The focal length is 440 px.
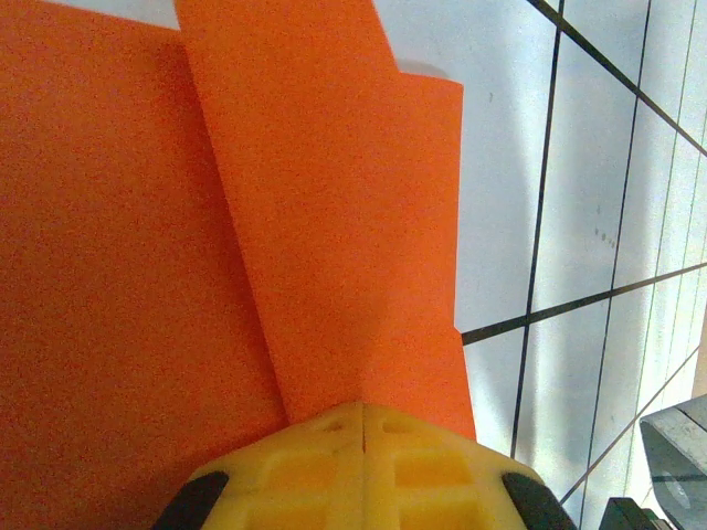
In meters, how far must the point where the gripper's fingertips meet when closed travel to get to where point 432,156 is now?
0.063

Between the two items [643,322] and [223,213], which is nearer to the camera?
[223,213]

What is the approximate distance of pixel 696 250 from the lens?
15.86 inches

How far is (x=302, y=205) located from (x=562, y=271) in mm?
133

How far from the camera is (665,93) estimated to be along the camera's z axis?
24.8 cm

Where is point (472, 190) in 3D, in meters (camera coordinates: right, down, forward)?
(0.033, -0.021, 0.118)

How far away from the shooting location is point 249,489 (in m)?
0.061

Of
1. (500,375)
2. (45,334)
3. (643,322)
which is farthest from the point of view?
(643,322)

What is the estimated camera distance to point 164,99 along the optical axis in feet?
0.197

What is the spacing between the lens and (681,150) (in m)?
0.297

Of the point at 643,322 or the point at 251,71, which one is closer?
the point at 251,71

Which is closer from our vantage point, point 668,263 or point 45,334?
point 45,334

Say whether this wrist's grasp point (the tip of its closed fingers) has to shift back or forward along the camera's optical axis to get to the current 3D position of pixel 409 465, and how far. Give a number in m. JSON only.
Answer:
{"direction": "back", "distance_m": 0.021}

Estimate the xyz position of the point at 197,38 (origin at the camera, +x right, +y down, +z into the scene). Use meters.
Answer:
(-0.022, -0.032, 0.061)

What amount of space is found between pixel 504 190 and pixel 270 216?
84 millimetres

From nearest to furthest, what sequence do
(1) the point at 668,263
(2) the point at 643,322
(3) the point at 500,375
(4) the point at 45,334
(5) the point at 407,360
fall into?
1. (4) the point at 45,334
2. (5) the point at 407,360
3. (3) the point at 500,375
4. (2) the point at 643,322
5. (1) the point at 668,263

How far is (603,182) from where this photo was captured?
0.193m

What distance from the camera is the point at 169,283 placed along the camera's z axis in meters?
0.064

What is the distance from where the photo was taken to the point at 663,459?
0.123m

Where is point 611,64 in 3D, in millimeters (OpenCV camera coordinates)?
(109, -85, 181)

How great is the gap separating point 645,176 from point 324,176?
9.29 inches

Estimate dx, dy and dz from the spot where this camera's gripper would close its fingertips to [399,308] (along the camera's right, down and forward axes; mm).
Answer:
(9, -25, 6)

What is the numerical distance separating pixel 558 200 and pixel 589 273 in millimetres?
54

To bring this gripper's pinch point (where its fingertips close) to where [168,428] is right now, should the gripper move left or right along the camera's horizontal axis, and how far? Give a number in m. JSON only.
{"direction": "left", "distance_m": 0.030}

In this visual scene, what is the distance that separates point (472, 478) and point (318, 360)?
35 mm

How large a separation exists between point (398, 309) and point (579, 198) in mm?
118

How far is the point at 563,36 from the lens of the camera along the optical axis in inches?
5.74
